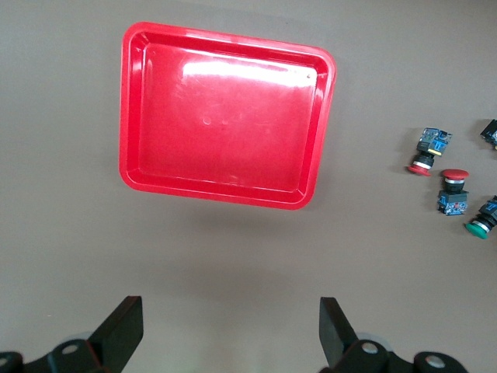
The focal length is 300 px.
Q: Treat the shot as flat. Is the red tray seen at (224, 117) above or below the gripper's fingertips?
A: above
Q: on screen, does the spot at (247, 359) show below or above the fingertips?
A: below
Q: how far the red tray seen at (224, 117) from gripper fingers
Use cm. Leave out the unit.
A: 39.2
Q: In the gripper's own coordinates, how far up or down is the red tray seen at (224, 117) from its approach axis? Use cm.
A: 15.3 up
